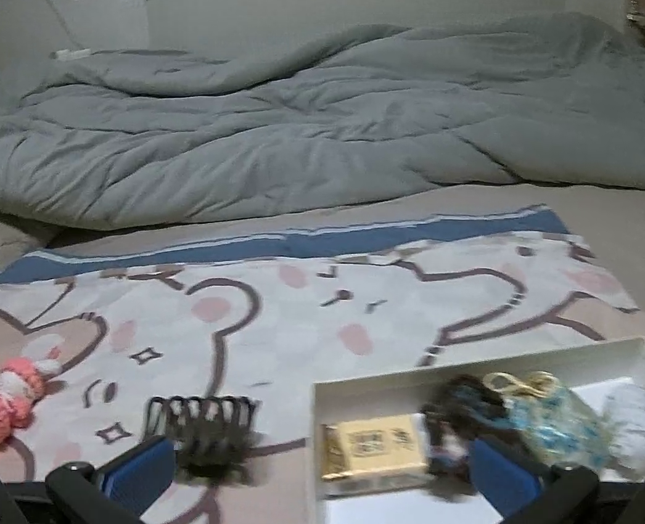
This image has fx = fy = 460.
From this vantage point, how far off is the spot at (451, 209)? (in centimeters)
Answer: 70.5 cm
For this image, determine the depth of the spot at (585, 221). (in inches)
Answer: 25.7 in
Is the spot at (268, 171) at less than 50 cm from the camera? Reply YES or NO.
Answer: NO
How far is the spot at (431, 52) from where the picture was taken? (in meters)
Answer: 0.948 m
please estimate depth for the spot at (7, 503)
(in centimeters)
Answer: 5.9 cm
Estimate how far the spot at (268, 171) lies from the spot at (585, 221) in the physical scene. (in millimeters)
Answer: 522 mm
